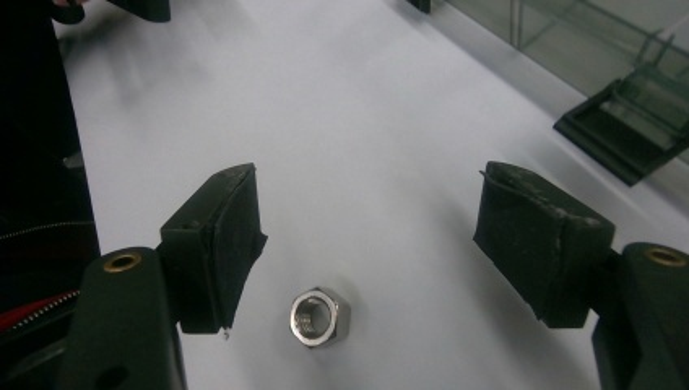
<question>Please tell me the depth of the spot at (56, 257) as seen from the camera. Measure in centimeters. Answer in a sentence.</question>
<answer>The distance between the lens and the spot at (56, 257) is 35.5 centimeters.</answer>
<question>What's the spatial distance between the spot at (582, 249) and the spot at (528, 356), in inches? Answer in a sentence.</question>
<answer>Going straight from the spot at (582, 249) to the spot at (528, 356) covers 2.3 inches.</answer>
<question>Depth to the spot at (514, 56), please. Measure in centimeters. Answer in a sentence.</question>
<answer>From the lens, the spot at (514, 56) is about 14.8 centimeters away.</answer>
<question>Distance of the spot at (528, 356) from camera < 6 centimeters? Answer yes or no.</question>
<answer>No.</answer>
